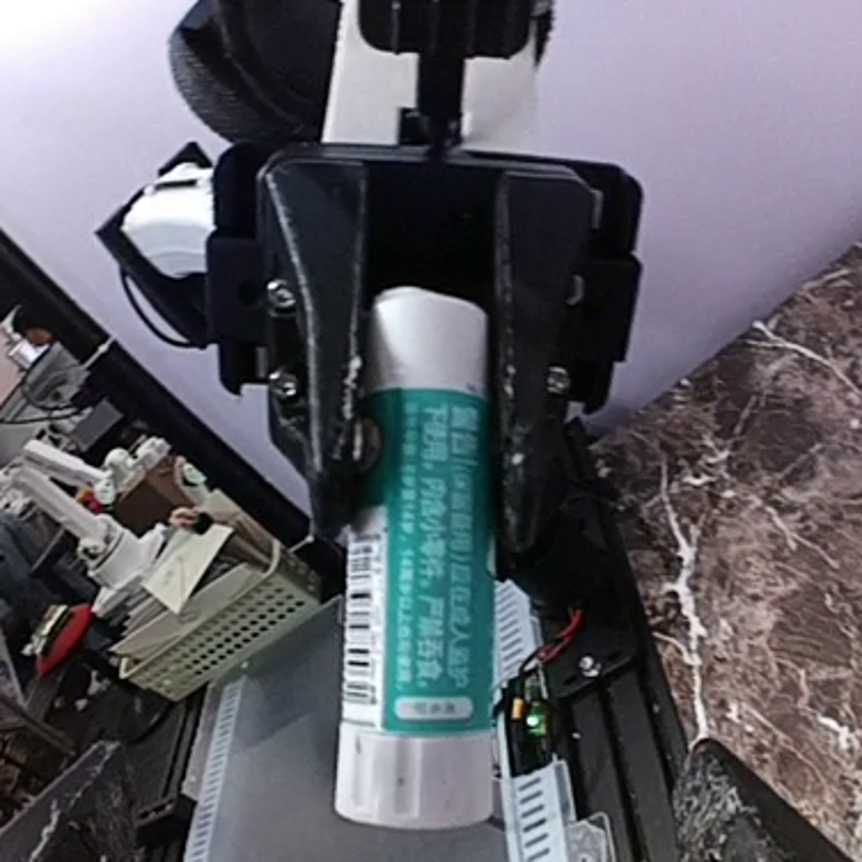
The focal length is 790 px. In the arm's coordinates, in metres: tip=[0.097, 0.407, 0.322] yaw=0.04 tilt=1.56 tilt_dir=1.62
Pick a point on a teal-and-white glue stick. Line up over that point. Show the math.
Teal-and-white glue stick: pixel (416, 743)
Spot straight below the gripper: (449, 815)
Offset right in the image ≈ -0.001 m
Offset up in the image ≈ 0.009 m
Image right, in the arm's axes = (cos(yaw), sin(yaw)) = (cos(0.04), sin(0.04)) = (0.999, 0.040)
Image up, in the arm's axes = (-sin(yaw), cos(yaw)) = (-0.040, 0.999)
Move = offset right · image right + offset up · image up = -0.001 · (0.999, 0.040) + 0.009 · (-0.040, 0.999) = (-0.001, 0.009) m
Goal = tip + move = (0.097, 0.407) + (-0.001, 0.009) = (0.096, 0.416) m
Length of the move = √((-0.001)² + 0.009²) = 0.009 m
Lined up to begin with (within 0.02 m)? 0.009 < 0.02, so yes
